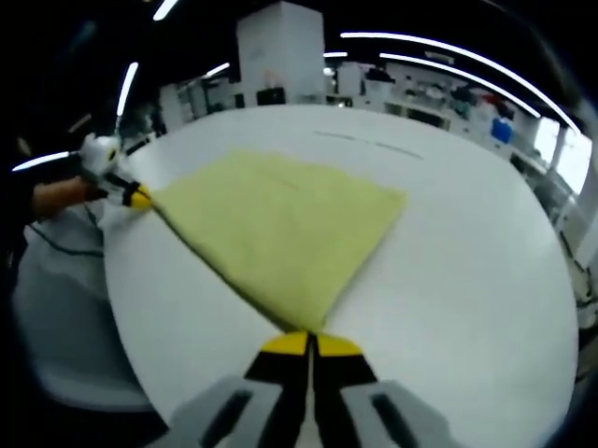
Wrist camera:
the point at column 342, row 89 z-depth = 188.0cm
the point at column 398, row 95 depth estimate = 176.0cm
farther one between the point at column 308, row 147 and the point at column 253, row 198 = The point at column 308, row 147
